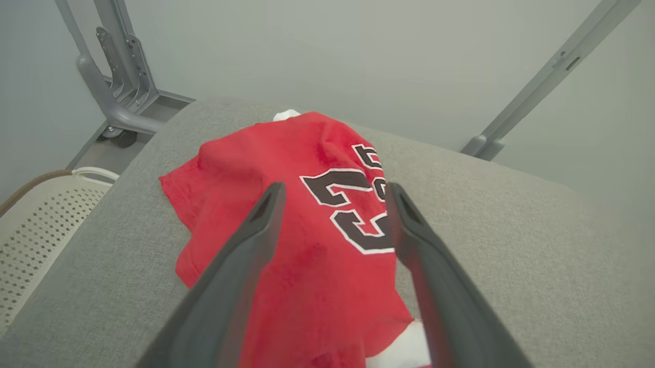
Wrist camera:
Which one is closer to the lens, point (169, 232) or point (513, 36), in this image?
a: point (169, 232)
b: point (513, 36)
a
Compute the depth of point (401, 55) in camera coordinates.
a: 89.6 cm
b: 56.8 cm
b
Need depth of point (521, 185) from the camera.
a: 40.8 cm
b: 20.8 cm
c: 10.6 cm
a
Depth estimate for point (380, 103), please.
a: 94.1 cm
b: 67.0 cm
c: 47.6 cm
b
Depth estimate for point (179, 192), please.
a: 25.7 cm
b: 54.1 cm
a
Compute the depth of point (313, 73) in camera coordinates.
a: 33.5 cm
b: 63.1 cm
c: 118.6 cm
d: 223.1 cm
b
